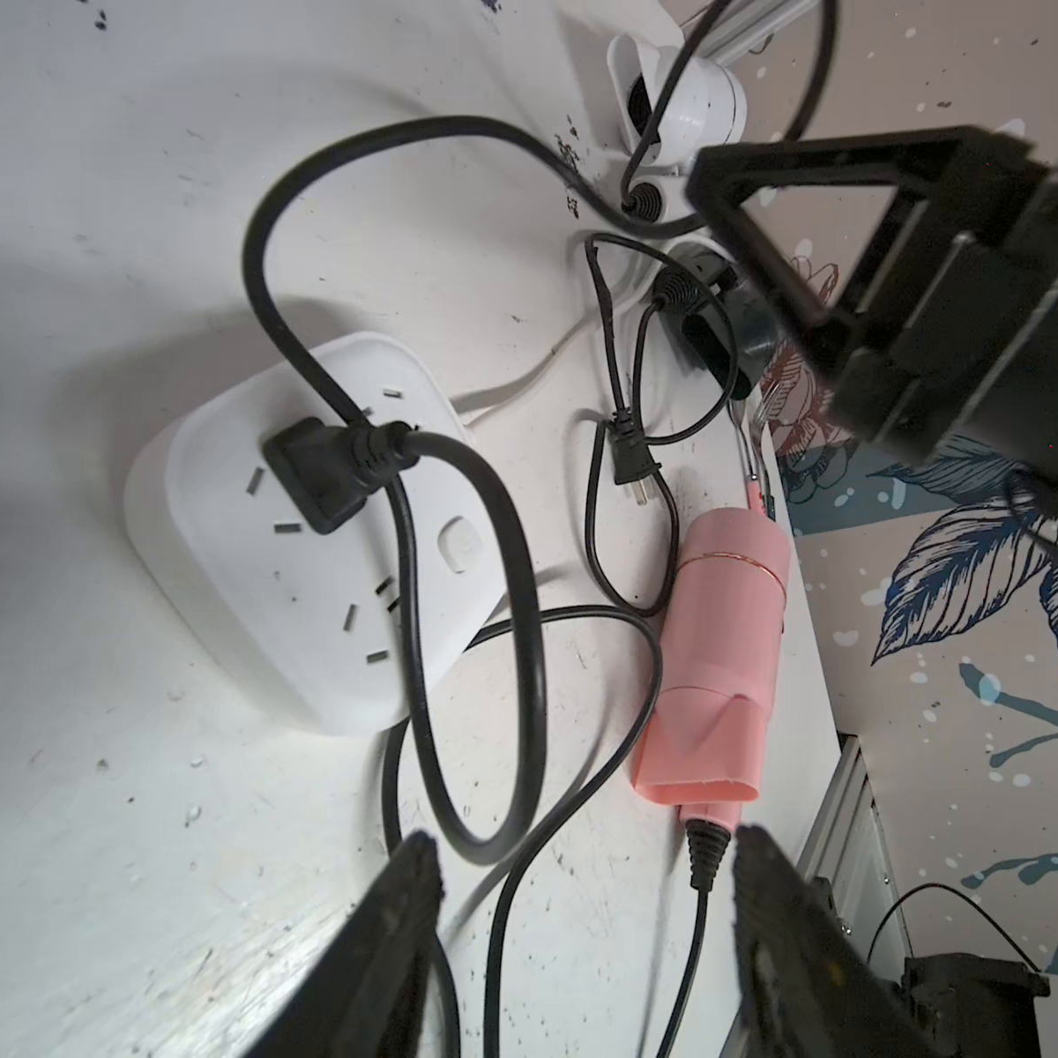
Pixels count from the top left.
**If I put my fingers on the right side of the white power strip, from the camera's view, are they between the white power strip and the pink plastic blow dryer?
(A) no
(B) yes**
B

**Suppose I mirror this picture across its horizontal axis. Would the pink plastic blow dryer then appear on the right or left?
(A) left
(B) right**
B

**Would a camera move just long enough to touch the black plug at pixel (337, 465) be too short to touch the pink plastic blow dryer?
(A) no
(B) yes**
B

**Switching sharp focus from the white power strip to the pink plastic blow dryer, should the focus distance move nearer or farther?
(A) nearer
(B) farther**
B

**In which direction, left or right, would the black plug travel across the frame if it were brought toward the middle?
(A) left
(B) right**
B

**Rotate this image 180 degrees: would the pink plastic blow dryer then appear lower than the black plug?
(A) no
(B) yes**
A

